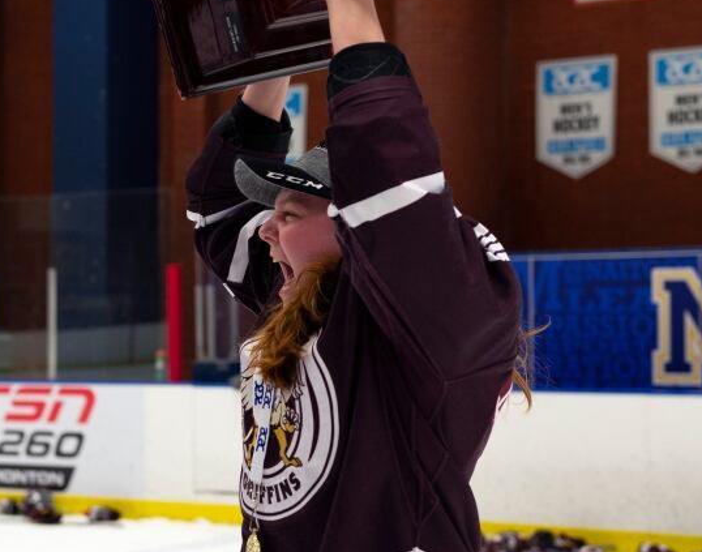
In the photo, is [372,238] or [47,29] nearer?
[372,238]

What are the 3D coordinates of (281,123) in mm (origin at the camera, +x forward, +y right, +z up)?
(1958, -109, 238)

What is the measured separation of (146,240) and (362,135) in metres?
8.58

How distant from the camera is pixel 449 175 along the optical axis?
37.8 feet

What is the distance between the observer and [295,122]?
12327 millimetres

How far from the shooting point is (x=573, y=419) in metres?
6.71

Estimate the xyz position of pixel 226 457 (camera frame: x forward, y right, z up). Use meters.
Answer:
(7.64, -0.76, -1.10)

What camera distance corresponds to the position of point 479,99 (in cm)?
1180

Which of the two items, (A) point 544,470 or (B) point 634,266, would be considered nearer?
(A) point 544,470

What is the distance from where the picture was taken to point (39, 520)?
7.58 metres

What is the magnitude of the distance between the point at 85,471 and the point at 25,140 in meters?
7.58

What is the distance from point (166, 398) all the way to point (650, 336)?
3.17 meters

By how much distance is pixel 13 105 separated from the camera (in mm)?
14808

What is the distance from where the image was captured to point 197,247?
2.13 meters

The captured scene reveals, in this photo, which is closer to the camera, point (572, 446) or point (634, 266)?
point (572, 446)

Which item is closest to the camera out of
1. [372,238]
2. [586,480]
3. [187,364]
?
[372,238]

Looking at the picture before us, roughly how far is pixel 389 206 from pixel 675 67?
34.4 feet

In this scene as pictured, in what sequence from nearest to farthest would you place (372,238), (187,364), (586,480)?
(372,238), (586,480), (187,364)

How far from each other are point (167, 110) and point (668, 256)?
6.90 metres

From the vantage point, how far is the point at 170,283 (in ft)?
29.9

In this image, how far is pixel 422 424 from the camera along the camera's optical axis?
1.45m

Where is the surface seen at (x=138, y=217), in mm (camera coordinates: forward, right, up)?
(9713, -1647, 456)

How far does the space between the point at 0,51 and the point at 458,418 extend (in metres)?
14.4
